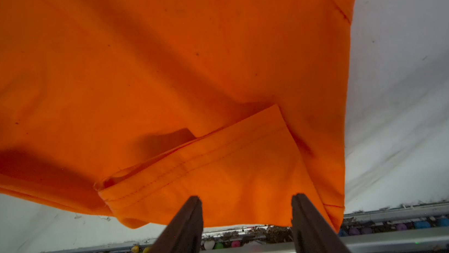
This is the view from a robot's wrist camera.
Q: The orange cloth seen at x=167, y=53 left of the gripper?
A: yes
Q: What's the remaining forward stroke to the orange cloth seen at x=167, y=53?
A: roughly 8.0 centimetres
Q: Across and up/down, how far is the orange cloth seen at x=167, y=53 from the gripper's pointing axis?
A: left 6.2 centimetres / up 5.4 centimetres
